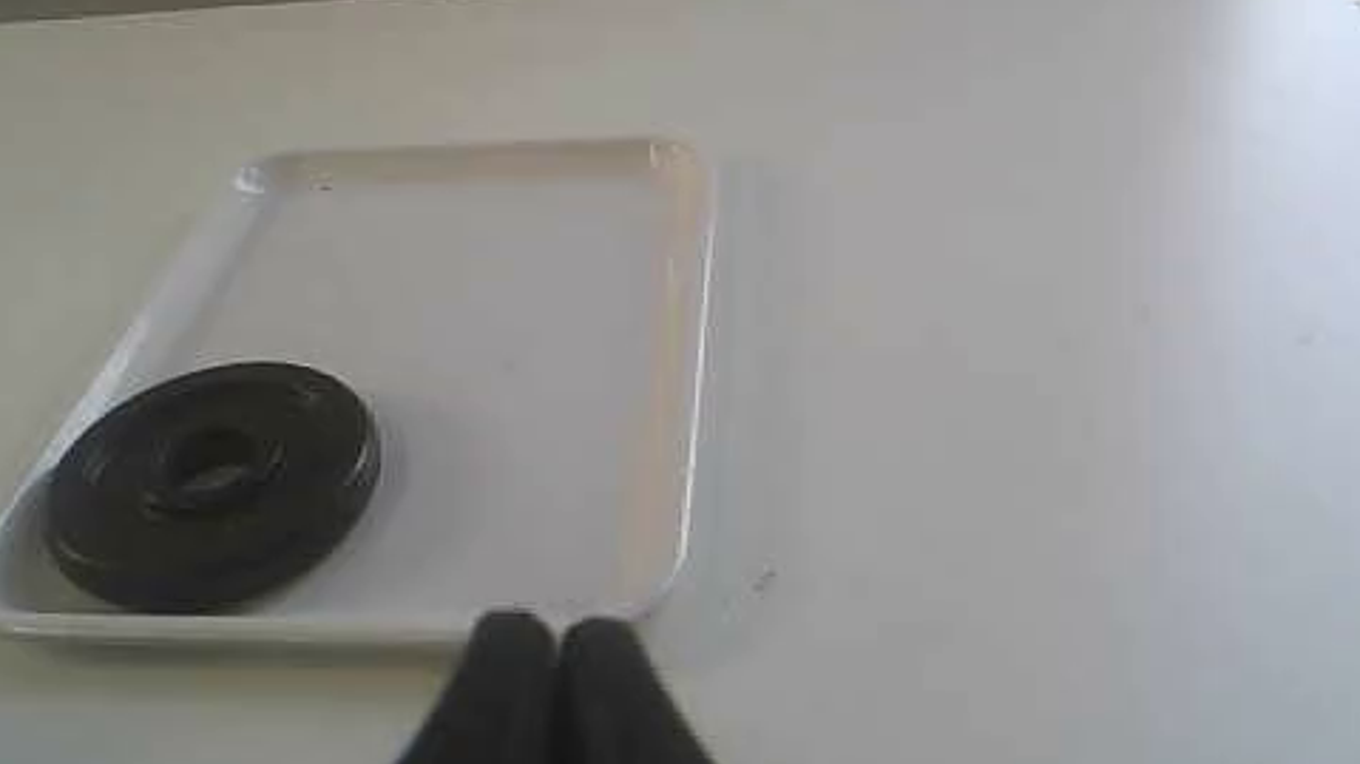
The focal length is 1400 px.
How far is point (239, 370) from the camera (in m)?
0.44
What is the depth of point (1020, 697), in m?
0.31
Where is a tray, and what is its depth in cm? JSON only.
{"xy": [506, 293], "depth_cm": 47.7}
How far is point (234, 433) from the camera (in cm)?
41.6
